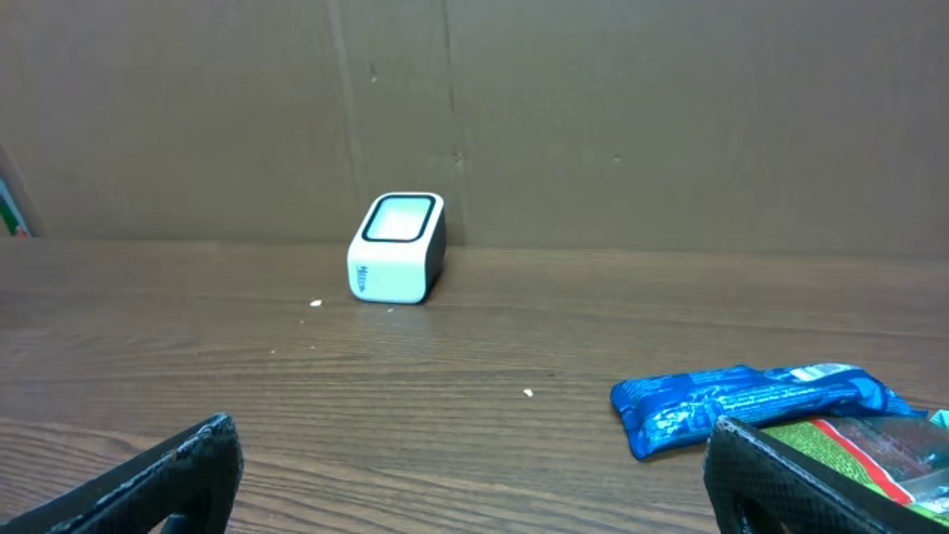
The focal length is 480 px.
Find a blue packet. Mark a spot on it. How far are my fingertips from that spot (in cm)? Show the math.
Where the fingertips would meet: pixel (469, 441), depth: about 9.5 cm
Blue packet: pixel (670, 407), depth: about 31.9 cm
Ahead = object depth - fingertip depth = 31.9 - 9.5 = 22.4 cm
Right of the fingertips: about 13.4 cm
Down from the fingertips: about 6.0 cm
Total distance = sqrt(ahead^2 + right^2 + down^2) = sqrt(22.4^2 + 13.4^2 + 6.0^2) = 26.8 cm
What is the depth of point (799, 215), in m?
0.550
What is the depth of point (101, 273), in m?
0.665
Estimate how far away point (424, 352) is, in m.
0.442
